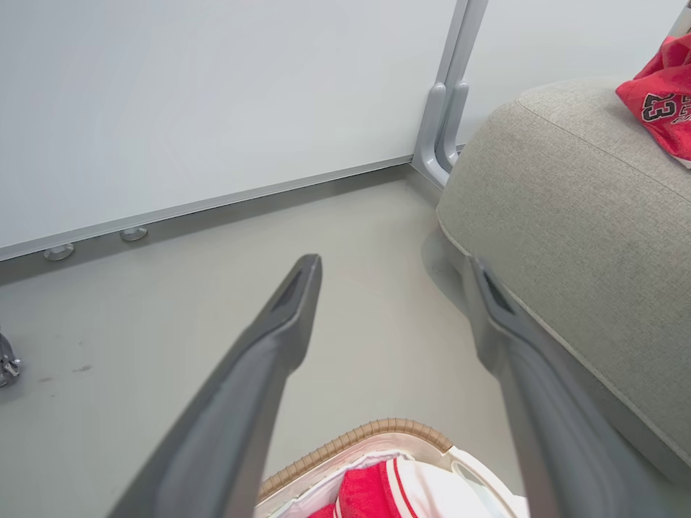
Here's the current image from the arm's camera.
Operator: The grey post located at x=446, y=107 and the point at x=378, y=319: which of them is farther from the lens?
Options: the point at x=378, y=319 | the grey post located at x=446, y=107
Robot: the grey post located at x=446, y=107
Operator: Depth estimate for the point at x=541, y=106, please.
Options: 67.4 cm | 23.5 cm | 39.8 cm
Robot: 39.8 cm
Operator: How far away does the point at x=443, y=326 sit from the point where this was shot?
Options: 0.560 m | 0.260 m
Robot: 0.560 m
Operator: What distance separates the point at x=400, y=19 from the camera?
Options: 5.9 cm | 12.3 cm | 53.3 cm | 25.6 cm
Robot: 53.3 cm
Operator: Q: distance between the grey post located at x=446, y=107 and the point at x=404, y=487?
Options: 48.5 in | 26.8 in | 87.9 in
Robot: 26.8 in
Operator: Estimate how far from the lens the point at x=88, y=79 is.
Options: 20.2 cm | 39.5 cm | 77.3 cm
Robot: 39.5 cm
